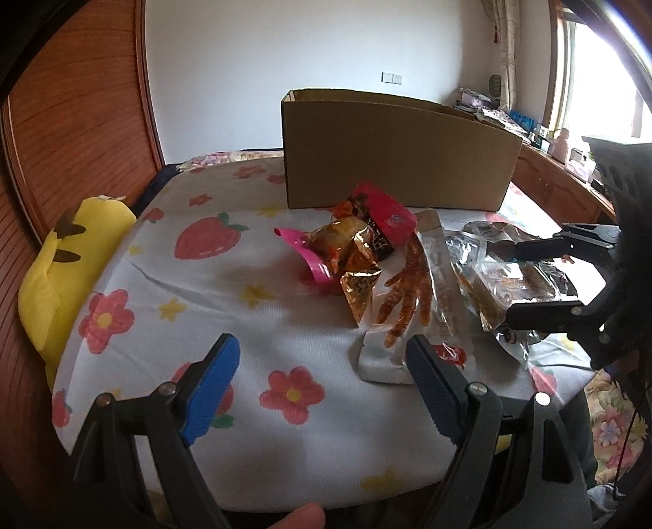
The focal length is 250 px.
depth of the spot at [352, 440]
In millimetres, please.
Along the camera's viewing axis, the spot at [352, 440] is 112 millimetres out.

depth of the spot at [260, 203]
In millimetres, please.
Along the camera's viewing axis, the spot at [260, 203] is 291 millimetres out.

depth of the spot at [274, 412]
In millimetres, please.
Along the camera's viewing axis, the spot at [274, 412] is 123 millimetres out.

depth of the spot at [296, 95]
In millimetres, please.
Along the camera's viewing axis, the spot at [296, 95] is 365 millimetres out.

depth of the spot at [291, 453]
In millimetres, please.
Along the camera's viewing axis, the spot at [291, 453] is 105 millimetres out.

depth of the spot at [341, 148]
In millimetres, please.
Along the camera's viewing axis, the spot at [341, 148] is 231 millimetres out.

